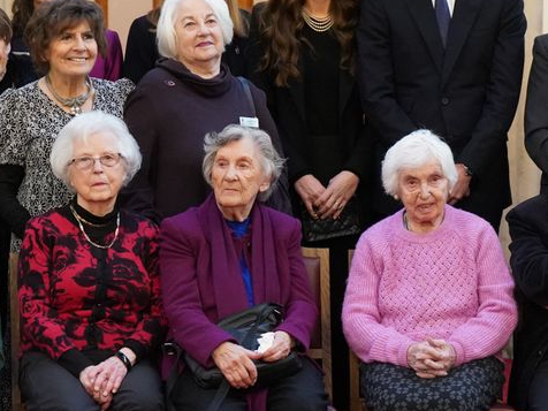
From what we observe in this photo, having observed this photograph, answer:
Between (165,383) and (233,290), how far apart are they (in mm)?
315

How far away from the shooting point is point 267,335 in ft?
14.7

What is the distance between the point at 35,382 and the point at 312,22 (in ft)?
5.12

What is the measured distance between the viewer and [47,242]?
4528 mm

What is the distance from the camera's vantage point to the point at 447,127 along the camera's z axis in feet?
16.9

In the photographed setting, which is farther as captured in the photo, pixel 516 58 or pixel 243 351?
pixel 516 58

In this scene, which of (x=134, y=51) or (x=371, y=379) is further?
(x=134, y=51)

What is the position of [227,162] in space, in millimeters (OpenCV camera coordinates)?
(-129, -118, 4554)

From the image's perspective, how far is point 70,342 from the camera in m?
4.48

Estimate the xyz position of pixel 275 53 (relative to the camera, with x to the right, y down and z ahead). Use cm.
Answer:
(1, -48, 519)

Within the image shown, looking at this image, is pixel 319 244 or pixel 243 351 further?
pixel 319 244

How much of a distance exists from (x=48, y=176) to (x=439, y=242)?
117 cm

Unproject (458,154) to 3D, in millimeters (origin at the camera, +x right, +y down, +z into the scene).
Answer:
(578, -159, 5131)

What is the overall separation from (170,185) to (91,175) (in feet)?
1.34

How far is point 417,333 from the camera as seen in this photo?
179 inches

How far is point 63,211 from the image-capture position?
459 cm

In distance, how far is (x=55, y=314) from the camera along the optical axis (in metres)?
4.53

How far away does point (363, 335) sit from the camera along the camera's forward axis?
4539 mm

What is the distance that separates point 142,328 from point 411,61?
1.29 m

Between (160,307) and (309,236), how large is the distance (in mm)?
783

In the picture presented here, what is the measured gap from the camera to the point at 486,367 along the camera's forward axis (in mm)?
4505
